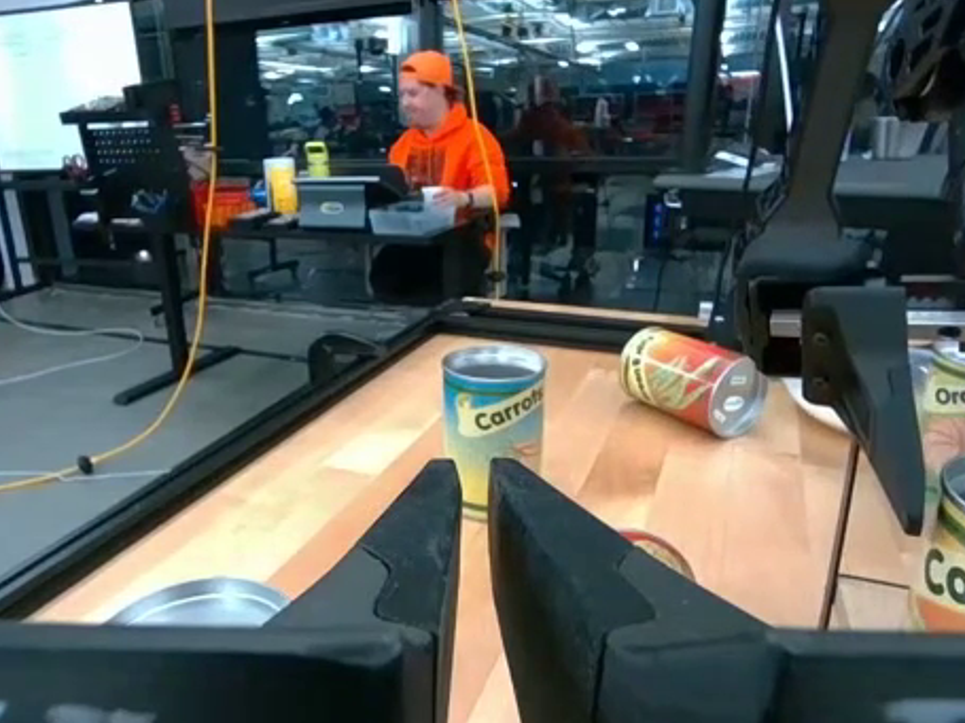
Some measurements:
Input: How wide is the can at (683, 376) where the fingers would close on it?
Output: 67mm
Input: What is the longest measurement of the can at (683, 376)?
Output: 121mm
